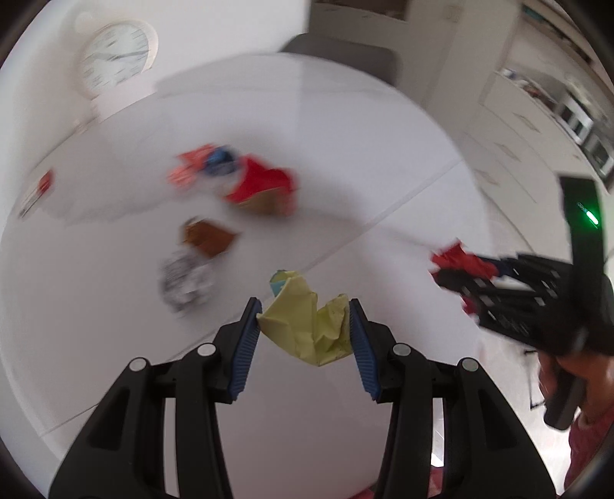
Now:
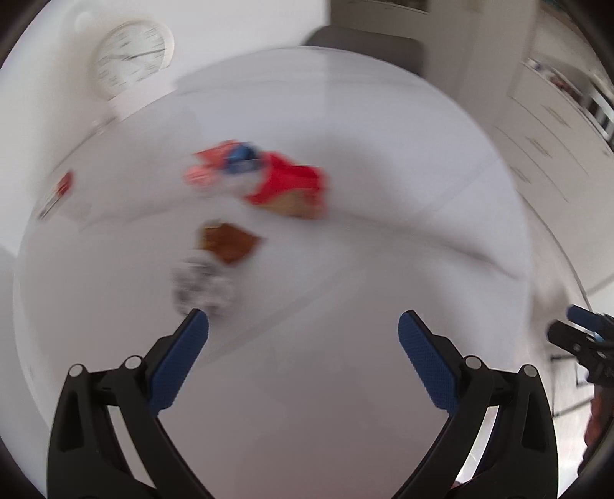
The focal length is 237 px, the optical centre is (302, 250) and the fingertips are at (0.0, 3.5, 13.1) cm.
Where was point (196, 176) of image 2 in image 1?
[178, 177]
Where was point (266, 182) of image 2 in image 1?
[243, 183]
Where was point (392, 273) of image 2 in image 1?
[356, 267]
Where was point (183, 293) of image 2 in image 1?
[170, 284]
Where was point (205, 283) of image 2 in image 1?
[190, 274]
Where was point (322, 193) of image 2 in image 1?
[294, 193]
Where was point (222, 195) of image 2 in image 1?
[202, 194]
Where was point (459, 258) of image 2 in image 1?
[416, 254]
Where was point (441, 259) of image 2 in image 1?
[400, 255]
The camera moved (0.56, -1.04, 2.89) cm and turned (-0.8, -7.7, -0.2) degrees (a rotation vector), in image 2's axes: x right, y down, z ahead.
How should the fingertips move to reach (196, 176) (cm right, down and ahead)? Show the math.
Same point in image 1: (178, 177)
Lens distortion: too large to triangulate
Depth by eye ≈ 28.7 cm
Right of the camera ≈ -14.3 cm
Down from the camera ≈ -10.0 cm
From the fingertips = (right, down, depth) − fingertips = (-14.3, -10.0, 28.7) − (0.0, 3.5, 13.1) = (-14.3, -13.5, 15.6) cm
Is that point where the fingertips would close? no
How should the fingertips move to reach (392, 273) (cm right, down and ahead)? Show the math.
Same point in image 1: (356, 267)
Lens distortion: small
With the camera's turn undone = (356, 267) rotated by (0.8, 7.7, 0.2) degrees = (391, 265)
Shift in y = 265 − 273 = -8 px, too small to triangulate
Depth by eye ≈ 23.6 cm
Right of the camera ≈ 9.5 cm
Down from the camera ≈ 2.5 cm
From the fingertips = (right, down, depth) − fingertips = (9.5, 2.5, 23.6) − (0.0, 3.5, 13.1) = (9.5, -1.0, 10.5) cm
Is that point where the fingertips would close? no
